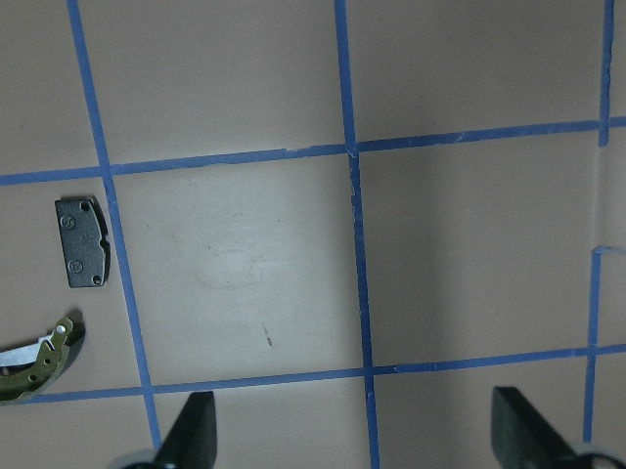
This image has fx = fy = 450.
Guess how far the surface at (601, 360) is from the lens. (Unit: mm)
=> 489 mm
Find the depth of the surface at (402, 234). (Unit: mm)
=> 457 mm
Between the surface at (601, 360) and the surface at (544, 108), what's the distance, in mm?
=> 279 mm
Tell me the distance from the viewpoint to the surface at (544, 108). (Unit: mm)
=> 430 mm
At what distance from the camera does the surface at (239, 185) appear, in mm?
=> 445 mm
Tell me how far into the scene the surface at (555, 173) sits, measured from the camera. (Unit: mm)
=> 444 mm
